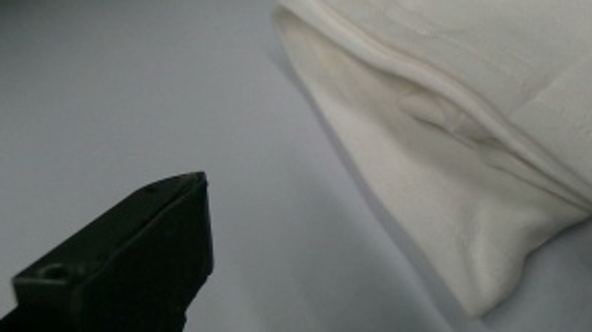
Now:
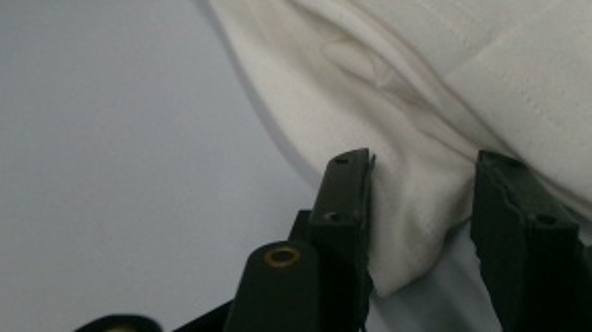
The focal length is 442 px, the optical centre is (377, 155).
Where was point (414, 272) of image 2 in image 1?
[496, 294]
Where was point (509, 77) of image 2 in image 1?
[568, 114]
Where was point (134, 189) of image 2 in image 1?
[245, 233]
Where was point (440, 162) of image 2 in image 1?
[511, 194]
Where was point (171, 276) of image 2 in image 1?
[281, 307]
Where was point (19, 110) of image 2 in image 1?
[148, 173]
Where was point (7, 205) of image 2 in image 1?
hidden
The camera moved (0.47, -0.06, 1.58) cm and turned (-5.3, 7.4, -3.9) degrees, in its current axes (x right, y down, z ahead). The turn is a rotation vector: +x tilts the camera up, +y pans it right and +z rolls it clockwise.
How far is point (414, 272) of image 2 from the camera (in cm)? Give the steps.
In image 1: (496, 294)
Lens distortion: small
With the camera's turn undone = (496, 294) rotated by (5.3, -7.4, 3.9) degrees = (427, 253)
Parallax in y = 253 - 272 = -19 px
Pixels from centre = 253 - 155 = 98 px
Depth = (focal length * move down - pixels from centre * move ahead) / parallax = (442 * (-0.06) - 98 * 1.58) / (-19) = (-26.52 - 154.84) / (-19) = -181.36 / (-19) = 9.5 cm
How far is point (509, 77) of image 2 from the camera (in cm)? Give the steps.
In image 1: (568, 114)
Lens distortion: small
With the camera's turn undone = (568, 114) rotated by (5.3, -7.4, 3.9) degrees = (509, 86)
Parallax in y = 86 - 77 = 9 px, too small to triangulate
Estimated depth: about 9.6 cm
